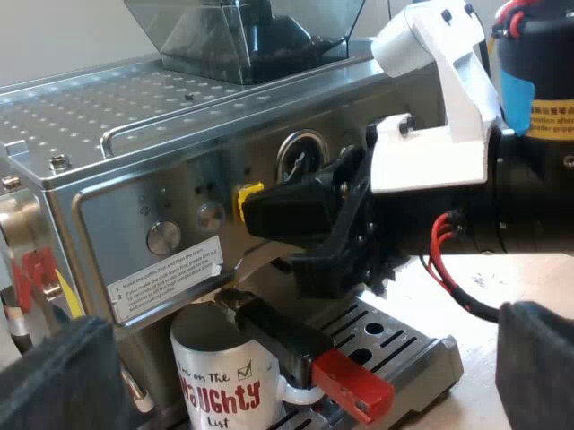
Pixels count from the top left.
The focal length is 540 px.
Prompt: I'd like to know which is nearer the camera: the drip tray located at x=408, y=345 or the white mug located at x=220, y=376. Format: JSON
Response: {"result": "white mug"}

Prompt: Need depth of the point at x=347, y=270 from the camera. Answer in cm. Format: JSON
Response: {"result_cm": 24}

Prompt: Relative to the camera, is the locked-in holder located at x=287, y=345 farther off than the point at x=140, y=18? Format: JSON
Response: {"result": false}

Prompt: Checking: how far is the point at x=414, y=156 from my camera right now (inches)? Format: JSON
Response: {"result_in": 10}

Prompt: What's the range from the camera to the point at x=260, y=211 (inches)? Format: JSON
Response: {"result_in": 12}

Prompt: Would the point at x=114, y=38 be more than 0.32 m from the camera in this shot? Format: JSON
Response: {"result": true}

